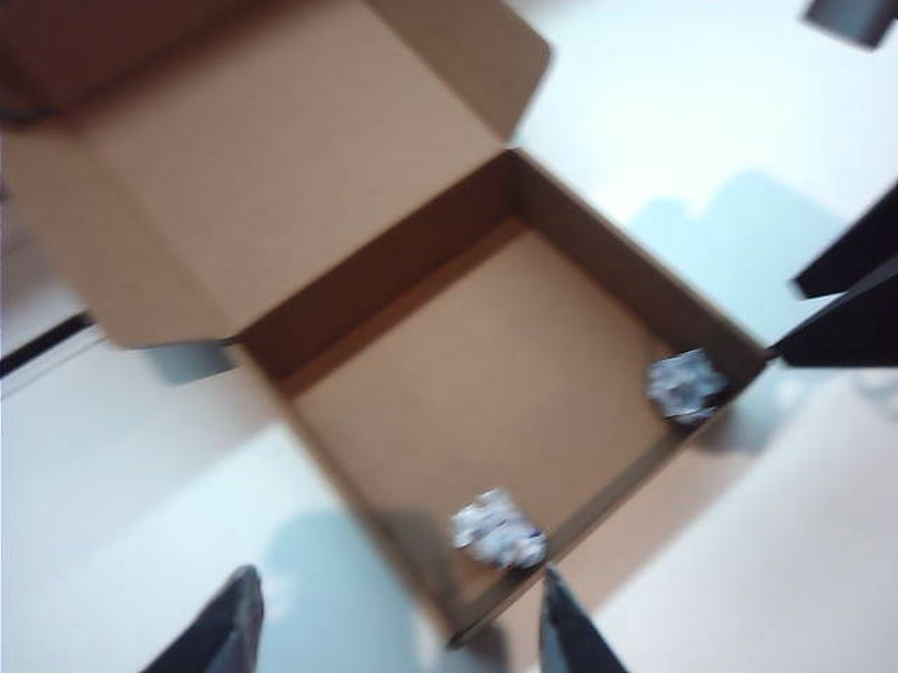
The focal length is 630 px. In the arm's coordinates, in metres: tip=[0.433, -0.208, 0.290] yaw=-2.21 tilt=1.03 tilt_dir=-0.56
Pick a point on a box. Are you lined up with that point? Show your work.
Box: pixel (298, 188)
Spot straight below the gripper: (504, 671)
Error right in the image ≈ -0.109 m
Error up in the image ≈ 0.238 m
Image right, in the arm's axes = (cos(yaw), sin(yaw)) = (cos(-2.21), sin(-2.21)) = (-0.597, -0.803)
Image up, in the arm's axes = (-sin(yaw), cos(yaw)) = (0.803, -0.597)
Move = error right × image right + error up × image up = -0.109 × (-0.597, -0.803) + 0.238 × (0.803, -0.597) = (0.256, -0.055) m
New position = tip + move = (0.433, -0.208) + (0.256, -0.055) = (0.689, -0.263) m
Length of the move = √(0.256² + (-0.055)²) = 0.262 m
Lined up (within 0.02 m)? 0.262 ≥ 0.02, so no
